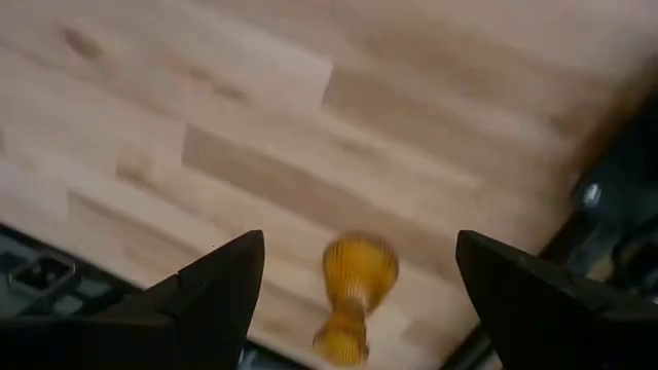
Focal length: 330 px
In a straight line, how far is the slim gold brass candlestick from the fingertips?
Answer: 191 millimetres.
